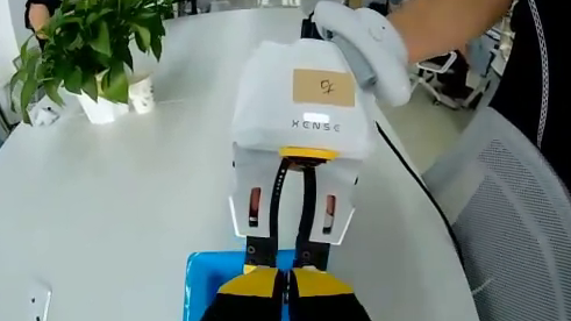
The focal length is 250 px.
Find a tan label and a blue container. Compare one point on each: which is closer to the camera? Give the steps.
Tan label: pixel (314, 86), depth ≈ 9.6 cm
Blue container: pixel (211, 270), depth ≈ 23.3 cm
Depths: 9.6 < 23.3
Closer to the camera: tan label
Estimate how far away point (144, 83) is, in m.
0.438
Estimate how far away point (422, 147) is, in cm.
151.6
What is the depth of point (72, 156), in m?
0.377
